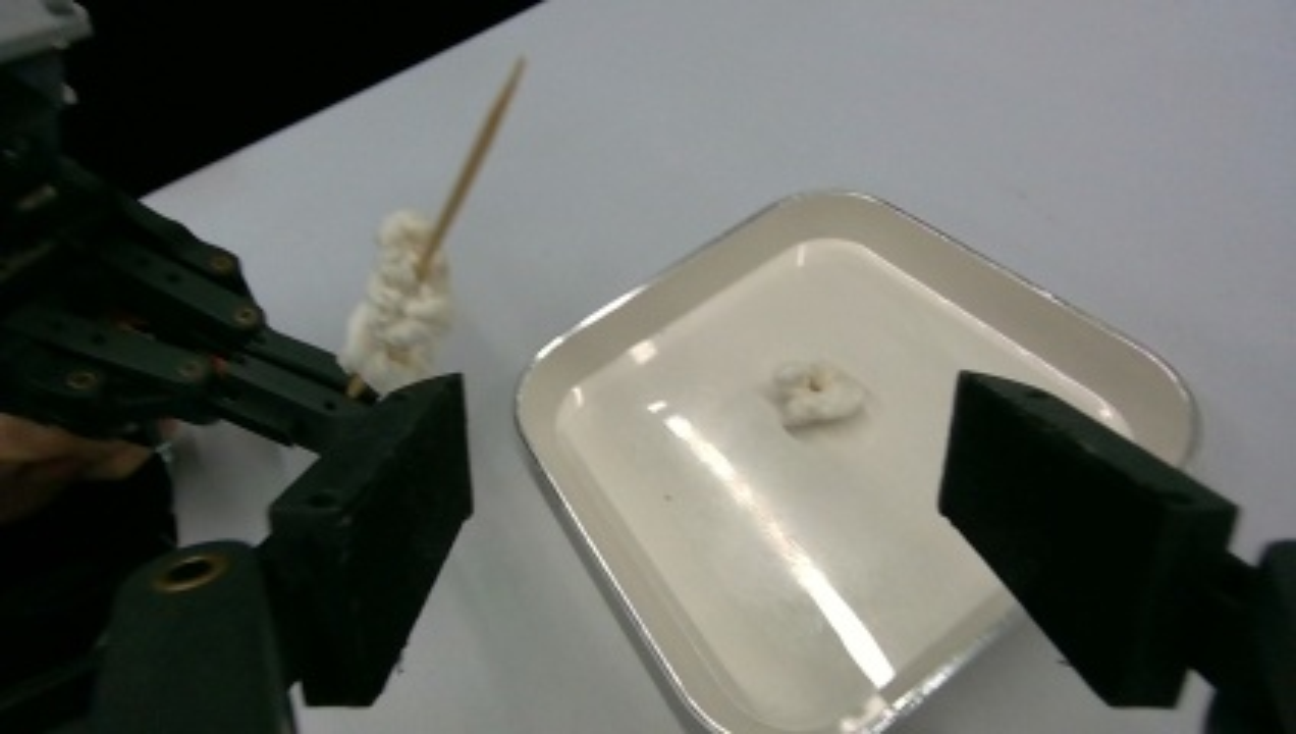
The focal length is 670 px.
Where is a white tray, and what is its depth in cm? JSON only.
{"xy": [808, 594], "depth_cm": 17.1}
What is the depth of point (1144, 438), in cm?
17.0
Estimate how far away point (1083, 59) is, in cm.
28.9
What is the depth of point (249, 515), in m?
0.238
